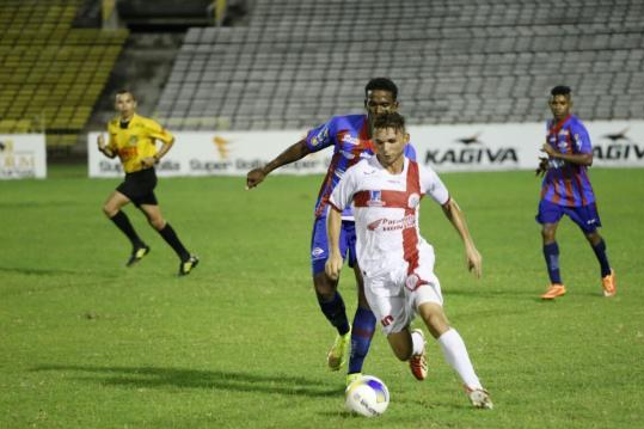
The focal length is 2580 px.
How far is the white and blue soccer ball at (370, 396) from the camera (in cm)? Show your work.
Endpoints: (345, 396), (390, 396)
Physical span ≈ 25.3 cm
Span in pixels = 390 - 345 = 45 px
Distance from the camera = focal length * physical span / span in pixels = 2580 * 25.3 / 45 = 1450.5 cm
